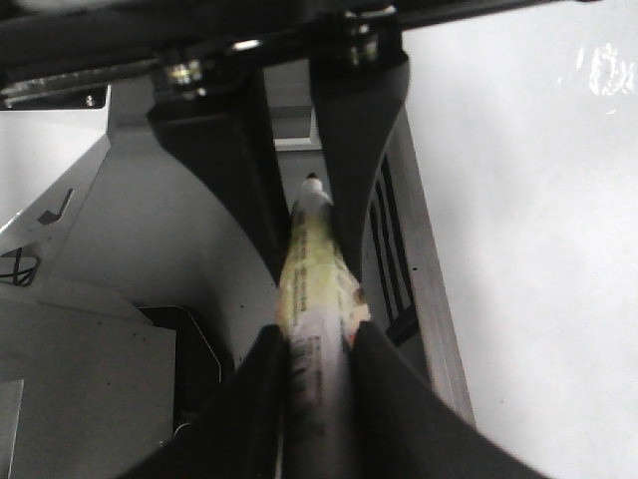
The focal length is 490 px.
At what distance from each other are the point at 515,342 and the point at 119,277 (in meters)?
1.057

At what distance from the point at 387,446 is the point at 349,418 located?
1.8 centimetres

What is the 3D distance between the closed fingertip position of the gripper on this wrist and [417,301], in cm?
18.1

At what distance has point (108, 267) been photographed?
1146 millimetres

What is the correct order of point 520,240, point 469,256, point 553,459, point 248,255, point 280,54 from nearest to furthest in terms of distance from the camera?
point 280,54
point 553,459
point 520,240
point 469,256
point 248,255

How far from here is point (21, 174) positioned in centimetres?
44.5

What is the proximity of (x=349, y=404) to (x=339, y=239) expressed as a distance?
2.18 inches

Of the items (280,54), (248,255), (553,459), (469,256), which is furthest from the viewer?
(248,255)

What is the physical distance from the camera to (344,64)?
0.105 metres

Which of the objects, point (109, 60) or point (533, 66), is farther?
point (533, 66)

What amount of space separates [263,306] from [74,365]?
21.84 inches

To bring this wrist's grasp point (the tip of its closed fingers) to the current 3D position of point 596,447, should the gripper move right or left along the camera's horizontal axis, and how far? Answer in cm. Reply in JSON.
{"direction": "right", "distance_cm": 11.8}

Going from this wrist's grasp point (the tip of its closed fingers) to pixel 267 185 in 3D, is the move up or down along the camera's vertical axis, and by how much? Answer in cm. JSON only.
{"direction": "up", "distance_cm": 4.4}

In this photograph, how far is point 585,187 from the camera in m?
0.239

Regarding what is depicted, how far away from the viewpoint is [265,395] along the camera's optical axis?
83 mm

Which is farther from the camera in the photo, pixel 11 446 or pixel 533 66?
pixel 11 446

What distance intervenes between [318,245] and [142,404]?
0.703 meters

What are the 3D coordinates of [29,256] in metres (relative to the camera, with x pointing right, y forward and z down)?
(-0.306, 0.514, 0.029)

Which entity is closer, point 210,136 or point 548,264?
point 210,136

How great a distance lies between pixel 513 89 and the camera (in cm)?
27.9

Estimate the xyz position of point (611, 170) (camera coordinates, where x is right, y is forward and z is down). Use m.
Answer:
(0.136, 0.232, -0.028)

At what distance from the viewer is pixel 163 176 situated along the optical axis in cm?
125.2

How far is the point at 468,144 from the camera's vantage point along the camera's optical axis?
294mm

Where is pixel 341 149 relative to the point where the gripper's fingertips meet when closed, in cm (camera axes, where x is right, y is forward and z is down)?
(0.4, 0.2, -5.1)

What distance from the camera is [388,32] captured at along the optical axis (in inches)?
4.00

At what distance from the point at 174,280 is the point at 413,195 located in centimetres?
93.1

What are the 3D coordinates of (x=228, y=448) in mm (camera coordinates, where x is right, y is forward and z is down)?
(-13, 67, 30)
